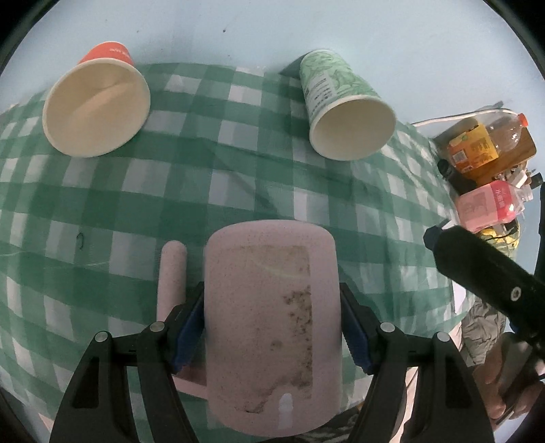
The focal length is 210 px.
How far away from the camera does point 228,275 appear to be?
3.34 inches

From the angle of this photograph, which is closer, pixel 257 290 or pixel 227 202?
pixel 257 290

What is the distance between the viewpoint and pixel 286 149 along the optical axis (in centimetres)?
18.8

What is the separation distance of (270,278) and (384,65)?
1.036ft

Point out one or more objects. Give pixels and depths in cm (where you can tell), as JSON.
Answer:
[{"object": "orange paper cup", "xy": [97, 102]}, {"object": "pink mug", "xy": [272, 299], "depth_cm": 7.7}, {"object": "green paper cup", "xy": [343, 106]}]

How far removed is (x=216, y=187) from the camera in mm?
156

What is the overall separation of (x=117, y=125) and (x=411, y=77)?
0.378 metres

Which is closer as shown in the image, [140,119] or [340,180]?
[140,119]

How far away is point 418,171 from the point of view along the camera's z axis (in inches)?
10.80

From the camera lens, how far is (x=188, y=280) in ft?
0.436

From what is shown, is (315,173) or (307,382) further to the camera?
(315,173)

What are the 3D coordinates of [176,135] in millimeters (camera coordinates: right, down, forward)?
(-81, -80, 154)

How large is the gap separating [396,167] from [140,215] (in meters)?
0.309

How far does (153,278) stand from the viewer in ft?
0.409

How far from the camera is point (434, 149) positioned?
32.8cm

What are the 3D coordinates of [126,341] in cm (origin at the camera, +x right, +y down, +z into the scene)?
(-5.8, 4.6, 6.1)

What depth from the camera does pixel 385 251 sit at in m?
0.201
